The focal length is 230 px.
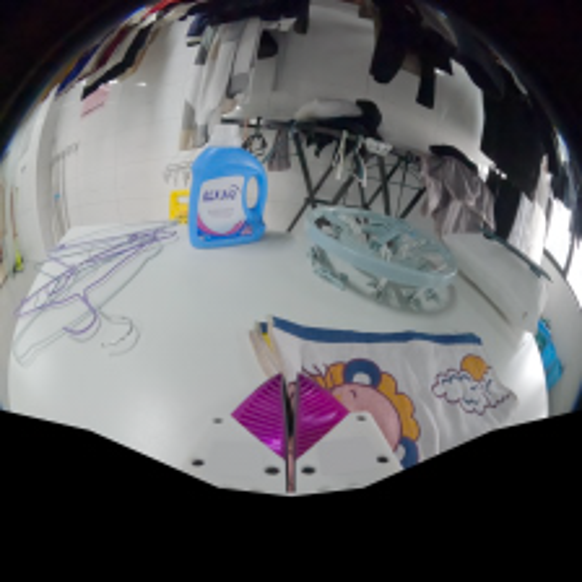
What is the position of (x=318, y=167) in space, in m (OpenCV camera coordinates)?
(0.178, -0.809, 1.343)

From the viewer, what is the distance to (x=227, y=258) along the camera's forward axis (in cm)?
38.2

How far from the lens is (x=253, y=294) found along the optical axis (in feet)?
1.01

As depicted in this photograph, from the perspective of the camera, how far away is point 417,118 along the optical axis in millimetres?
1058

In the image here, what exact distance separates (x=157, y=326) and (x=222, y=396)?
12.1cm

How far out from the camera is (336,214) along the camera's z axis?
48.5 cm

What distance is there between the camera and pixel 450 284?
435 millimetres

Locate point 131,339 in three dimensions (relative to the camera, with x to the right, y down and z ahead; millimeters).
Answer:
(-182, 56, 207)

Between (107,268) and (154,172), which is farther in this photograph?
(154,172)

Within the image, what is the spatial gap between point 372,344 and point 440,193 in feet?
3.18

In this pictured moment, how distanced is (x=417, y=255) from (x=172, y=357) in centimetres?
46.1

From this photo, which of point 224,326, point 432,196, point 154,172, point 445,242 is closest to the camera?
point 224,326

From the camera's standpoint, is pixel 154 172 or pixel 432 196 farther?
pixel 154 172

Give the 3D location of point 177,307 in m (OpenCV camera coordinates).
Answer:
(-0.144, 0.023, 0.263)

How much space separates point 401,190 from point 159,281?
1.56 m

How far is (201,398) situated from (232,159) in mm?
354

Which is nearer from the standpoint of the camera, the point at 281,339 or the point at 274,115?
the point at 281,339

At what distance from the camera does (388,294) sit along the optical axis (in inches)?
13.98

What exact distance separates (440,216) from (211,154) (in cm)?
106.7

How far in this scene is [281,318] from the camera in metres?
0.28

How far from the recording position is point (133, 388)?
0.528ft

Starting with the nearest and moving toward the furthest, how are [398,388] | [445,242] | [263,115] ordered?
[398,388], [445,242], [263,115]

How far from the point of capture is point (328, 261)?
36.7 centimetres
